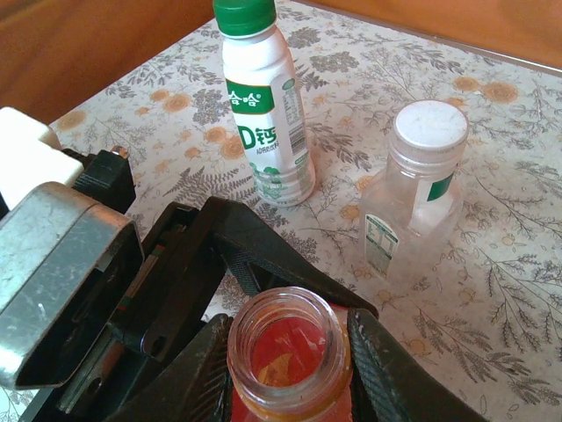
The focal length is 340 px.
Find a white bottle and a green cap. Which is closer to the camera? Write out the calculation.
White bottle: at (266, 101), depth ≈ 25.6 cm
Green cap: at (241, 18), depth ≈ 21.6 cm
Comparison: 21.6 < 25.6
Closer to the camera: green cap
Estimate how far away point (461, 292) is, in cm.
28.7
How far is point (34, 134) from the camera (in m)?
0.094
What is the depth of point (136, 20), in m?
0.614
